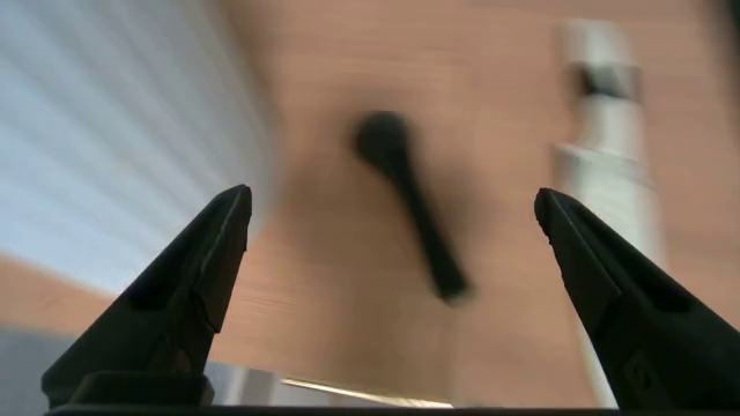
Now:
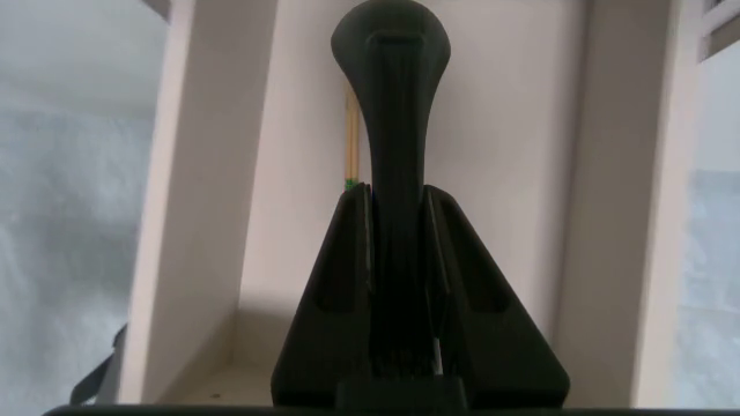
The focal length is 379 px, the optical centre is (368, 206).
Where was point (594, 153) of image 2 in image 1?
out of view
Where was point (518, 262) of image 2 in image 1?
out of view
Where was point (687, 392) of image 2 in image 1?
out of view
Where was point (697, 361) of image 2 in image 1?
out of view
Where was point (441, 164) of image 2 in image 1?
out of view
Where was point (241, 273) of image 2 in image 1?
out of view
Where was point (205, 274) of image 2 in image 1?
out of view
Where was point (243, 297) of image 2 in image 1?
out of view
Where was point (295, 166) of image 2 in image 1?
out of view
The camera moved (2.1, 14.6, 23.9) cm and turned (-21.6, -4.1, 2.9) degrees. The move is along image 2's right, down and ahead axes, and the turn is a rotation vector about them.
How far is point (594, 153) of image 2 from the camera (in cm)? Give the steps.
In image 1: out of view, so can't triangulate
Depth by eye ≈ 31.0 cm
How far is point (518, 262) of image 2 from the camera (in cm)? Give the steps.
In image 1: out of view, so can't triangulate
Depth by eye ≈ 37.5 cm
